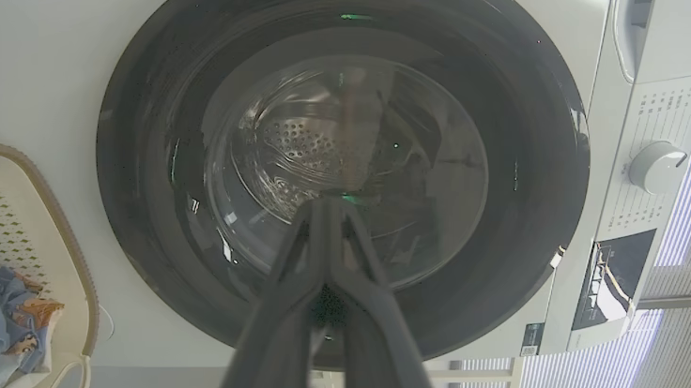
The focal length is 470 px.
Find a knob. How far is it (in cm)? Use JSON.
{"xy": [656, 168], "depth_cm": 44.4}
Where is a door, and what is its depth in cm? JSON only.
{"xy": [160, 72], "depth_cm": 39.5}
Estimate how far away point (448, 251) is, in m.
0.502
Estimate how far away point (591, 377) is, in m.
1.985
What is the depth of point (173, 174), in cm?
45.1
